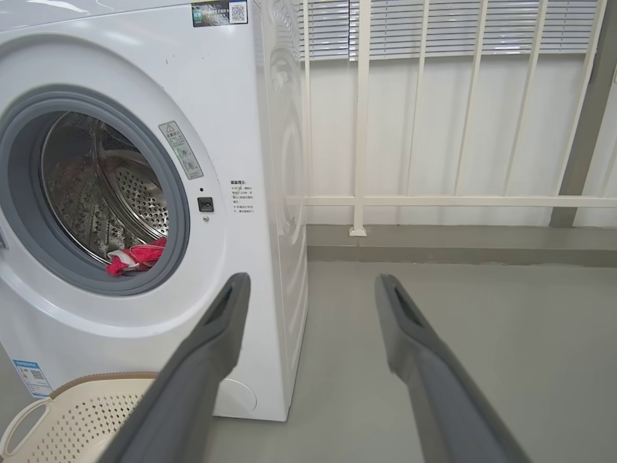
As the crow flies, the spot at (68, 58) to the white railing at (469, 200) is 1.4 meters.
The camera sees the spot at (22, 143) at a depth of 0.5 meters.
Of the spot at (381, 145) and the spot at (68, 58), the one sitting further away is the spot at (381, 145).
The camera is separated from the low kerb at (501, 247) by 1.3 meters.
The actual distance between the spot at (315, 206) and the low kerb at (501, 247) is close to 0.8 meters.
The scene depth at the white railing at (469, 200) is 1.4 meters.
The spot at (281, 233) and the spot at (22, 143) sit about 0.4 meters from each other.
